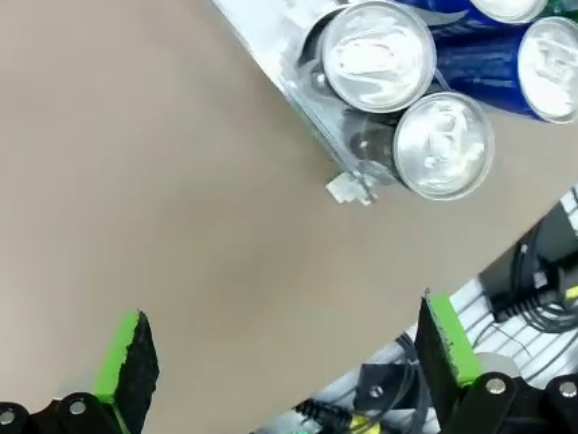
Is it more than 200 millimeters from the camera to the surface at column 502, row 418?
no
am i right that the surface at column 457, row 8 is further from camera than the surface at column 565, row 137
no
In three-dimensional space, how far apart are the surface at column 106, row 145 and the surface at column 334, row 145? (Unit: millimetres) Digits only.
161
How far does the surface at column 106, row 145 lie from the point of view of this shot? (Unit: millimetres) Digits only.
325
